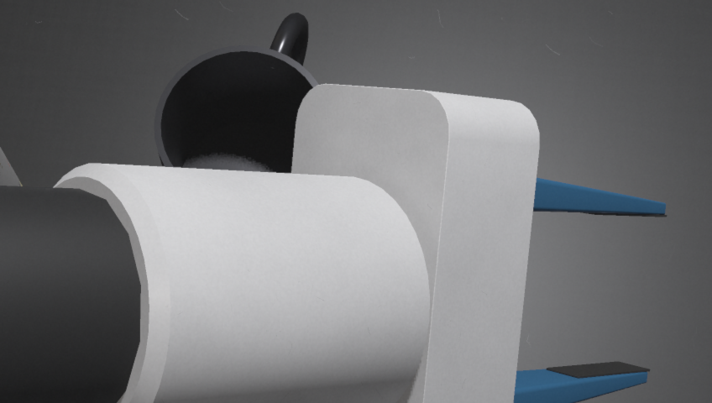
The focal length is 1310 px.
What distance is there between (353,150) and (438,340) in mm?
54

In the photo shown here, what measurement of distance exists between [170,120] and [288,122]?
74mm

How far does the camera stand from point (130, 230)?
26.5 centimetres

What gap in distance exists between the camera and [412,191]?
0.32 meters

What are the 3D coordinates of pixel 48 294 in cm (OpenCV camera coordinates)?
(-5.8, 1.8, 24.8)

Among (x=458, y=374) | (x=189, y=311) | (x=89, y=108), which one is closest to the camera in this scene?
(x=189, y=311)

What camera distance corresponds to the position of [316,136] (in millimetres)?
345

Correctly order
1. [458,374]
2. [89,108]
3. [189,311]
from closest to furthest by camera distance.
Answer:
[189,311] < [458,374] < [89,108]

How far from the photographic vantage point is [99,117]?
2.198 feet

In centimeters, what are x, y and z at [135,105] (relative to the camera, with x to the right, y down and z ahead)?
(-11.3, -4.9, 67.3)

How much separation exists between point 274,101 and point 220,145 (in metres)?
0.04

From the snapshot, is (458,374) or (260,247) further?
(458,374)

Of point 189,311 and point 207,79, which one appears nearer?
point 189,311

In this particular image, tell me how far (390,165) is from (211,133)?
35.2 centimetres

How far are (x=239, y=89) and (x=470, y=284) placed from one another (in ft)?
1.09

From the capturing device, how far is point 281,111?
0.65 m

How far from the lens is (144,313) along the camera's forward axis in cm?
26.1

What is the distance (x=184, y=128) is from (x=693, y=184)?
0.847 ft

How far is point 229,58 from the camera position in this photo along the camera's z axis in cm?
59.9

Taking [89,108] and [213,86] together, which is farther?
[89,108]

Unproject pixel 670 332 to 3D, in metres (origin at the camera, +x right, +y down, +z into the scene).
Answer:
(0.153, 0.064, 0.640)

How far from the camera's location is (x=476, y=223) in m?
0.32

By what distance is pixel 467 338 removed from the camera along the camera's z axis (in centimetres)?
32.0
